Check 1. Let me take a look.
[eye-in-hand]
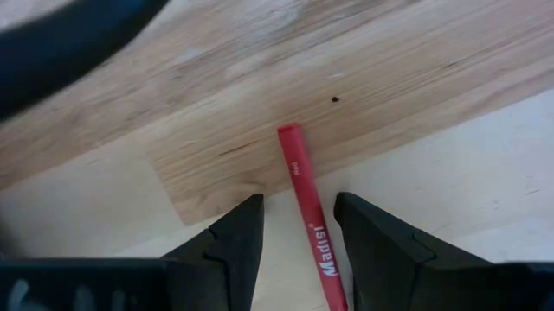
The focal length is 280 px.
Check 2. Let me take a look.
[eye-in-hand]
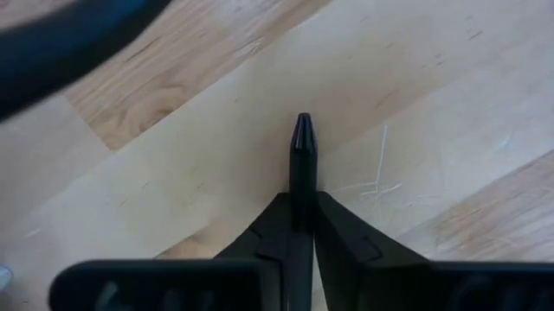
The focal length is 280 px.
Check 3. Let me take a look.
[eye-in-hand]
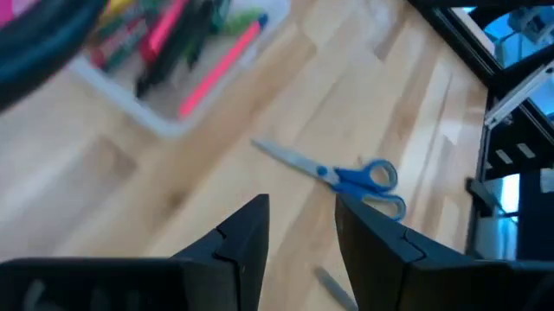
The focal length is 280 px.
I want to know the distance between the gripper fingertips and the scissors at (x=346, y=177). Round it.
8 in.
